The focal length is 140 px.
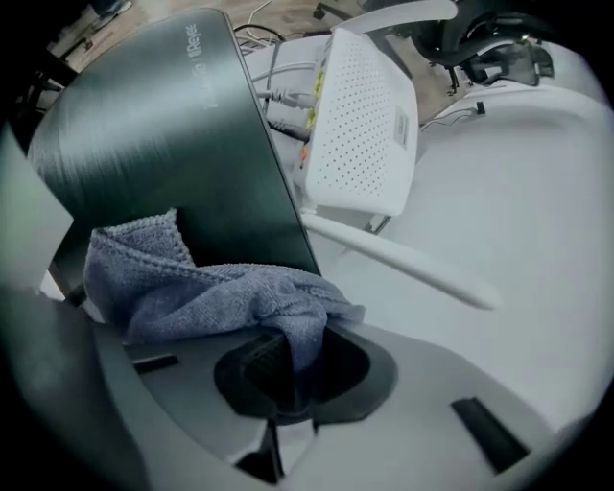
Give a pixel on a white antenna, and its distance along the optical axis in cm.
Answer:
[404, 258], 4.2 cm

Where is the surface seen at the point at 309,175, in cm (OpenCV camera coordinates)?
(0.0, -4.4, 8.5)

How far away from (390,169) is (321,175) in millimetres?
69

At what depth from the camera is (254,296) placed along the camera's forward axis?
81mm

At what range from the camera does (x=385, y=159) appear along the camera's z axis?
0.103m

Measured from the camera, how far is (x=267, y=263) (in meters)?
0.094

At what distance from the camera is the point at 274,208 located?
0.227 ft

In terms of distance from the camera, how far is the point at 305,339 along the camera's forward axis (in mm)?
85

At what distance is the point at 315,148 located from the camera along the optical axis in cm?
8.1

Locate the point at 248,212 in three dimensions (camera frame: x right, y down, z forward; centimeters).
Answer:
(-2.9, -1.6, 6.5)

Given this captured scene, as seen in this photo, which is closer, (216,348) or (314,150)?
(216,348)

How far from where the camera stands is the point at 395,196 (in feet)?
0.397

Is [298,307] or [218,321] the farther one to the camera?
[298,307]

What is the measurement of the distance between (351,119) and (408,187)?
8.8 cm

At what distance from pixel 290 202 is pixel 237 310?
0.067 m

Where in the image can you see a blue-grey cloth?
[191, 287]

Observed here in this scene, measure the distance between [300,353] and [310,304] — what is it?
3.4 centimetres

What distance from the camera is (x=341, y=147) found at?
3.41 inches
